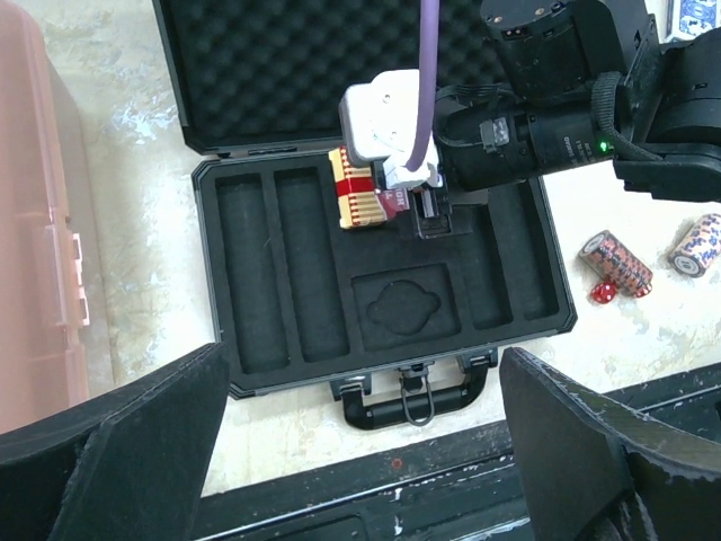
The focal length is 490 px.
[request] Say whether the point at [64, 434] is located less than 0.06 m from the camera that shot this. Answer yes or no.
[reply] No.
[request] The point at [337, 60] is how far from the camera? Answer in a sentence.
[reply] From the lens, the point at [337, 60] is about 0.433 m away.
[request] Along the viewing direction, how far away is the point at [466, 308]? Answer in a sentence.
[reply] The point at [466, 308] lies at roughly 0.448 m from the camera.
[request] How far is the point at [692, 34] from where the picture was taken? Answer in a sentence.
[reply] Looking through the camera, the point at [692, 34] is about 0.591 m away.
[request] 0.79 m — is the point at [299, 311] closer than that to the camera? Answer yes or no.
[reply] Yes.
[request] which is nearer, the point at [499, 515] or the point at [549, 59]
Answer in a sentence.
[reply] Between the point at [499, 515] and the point at [549, 59], the one that comes first in depth is the point at [549, 59].
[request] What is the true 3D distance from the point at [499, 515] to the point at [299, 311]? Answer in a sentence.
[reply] The 3D distance between the point at [499, 515] and the point at [299, 311] comes to 0.279 m.
